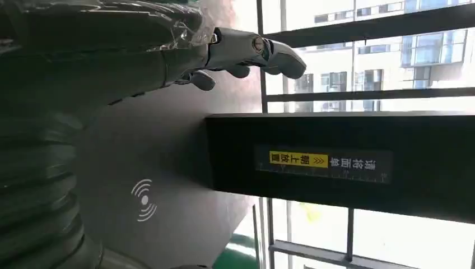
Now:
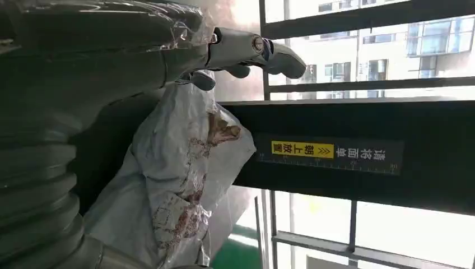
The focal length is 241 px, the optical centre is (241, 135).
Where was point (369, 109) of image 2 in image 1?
[364, 121]
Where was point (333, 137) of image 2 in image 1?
[328, 147]
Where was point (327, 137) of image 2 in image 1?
[322, 147]
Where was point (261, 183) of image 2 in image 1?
[258, 190]
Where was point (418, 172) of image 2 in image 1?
[407, 181]
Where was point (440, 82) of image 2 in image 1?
[435, 93]
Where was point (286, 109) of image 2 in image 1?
[283, 120]
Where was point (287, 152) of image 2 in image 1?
[284, 162]
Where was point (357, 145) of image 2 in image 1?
[349, 156]
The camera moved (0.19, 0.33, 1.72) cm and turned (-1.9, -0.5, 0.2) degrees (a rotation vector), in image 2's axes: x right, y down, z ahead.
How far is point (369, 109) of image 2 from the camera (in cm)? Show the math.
Match in image 1: (364, 121)
Lens distortion: small
Without the rotation = (364, 121) rotated by (1.9, 0.5, -0.2) degrees = (367, 112)
Shift in y = 112 - 109 = 3 px, too small to triangulate
Depth: about 30.8 cm
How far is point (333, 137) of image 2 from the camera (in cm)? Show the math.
Match in image 1: (328, 147)
Lens distortion: small
Without the rotation = (328, 147) rotated by (1.9, 0.5, -0.2) degrees = (330, 139)
Shift in x = 330 - 333 = -3 px, too small to triangulate
Depth: about 33.3 cm
